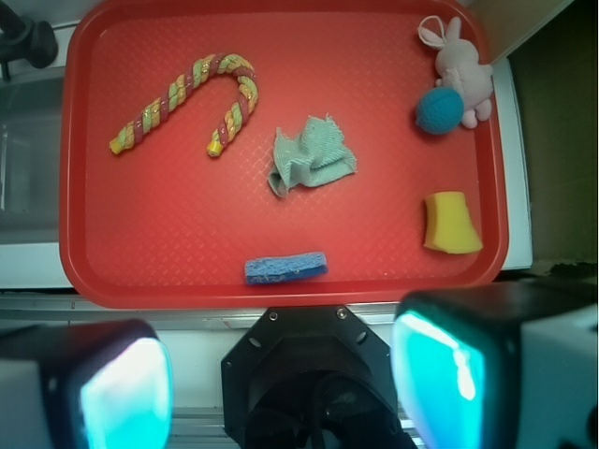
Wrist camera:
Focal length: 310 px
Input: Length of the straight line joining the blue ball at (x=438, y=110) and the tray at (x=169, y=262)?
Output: 276 millimeters.
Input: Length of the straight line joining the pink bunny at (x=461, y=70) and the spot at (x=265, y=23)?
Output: 192 millimeters.
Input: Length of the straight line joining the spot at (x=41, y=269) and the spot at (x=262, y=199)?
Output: 234 millimeters.
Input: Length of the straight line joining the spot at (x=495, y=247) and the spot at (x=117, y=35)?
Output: 424 millimeters.
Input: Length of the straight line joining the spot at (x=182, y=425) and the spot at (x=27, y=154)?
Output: 312 millimeters.
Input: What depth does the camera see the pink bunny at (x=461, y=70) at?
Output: 266 millimeters.
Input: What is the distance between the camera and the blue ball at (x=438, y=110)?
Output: 260 millimeters.
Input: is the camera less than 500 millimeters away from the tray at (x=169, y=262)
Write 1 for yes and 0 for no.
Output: 1
